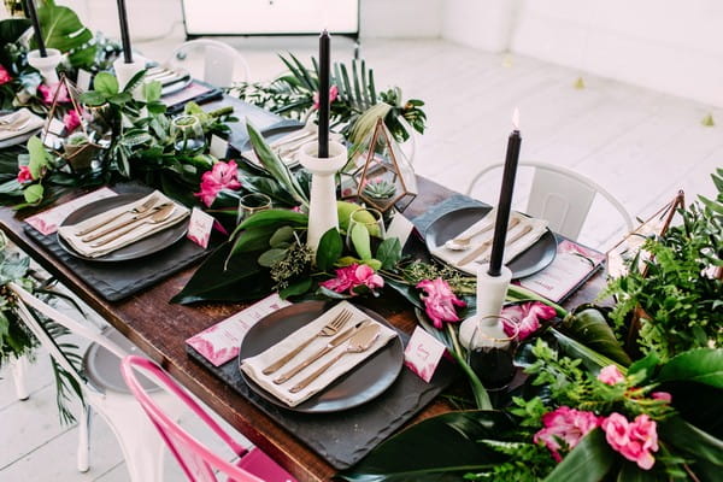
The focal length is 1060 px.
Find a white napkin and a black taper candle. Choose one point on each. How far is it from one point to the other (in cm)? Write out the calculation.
White napkin: at (318, 344), depth ≈ 175.1 cm
Black taper candle: at (505, 203), depth ≈ 156.0 cm
Offset across the image ≈ 36.2 cm
Depth offset = 175.1 - 156.0 = 19.1 cm
Straight-line distance = √(offset across the image² + depth offset²) = √(36.2² + 19.1²) = 40.9 cm
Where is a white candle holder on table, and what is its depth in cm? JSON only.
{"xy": [322, 188], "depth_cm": 184.6}
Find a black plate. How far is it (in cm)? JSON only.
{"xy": [339, 388], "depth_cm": 166.6}
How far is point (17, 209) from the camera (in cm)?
216.6
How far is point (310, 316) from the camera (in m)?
1.821
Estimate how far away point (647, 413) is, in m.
1.426
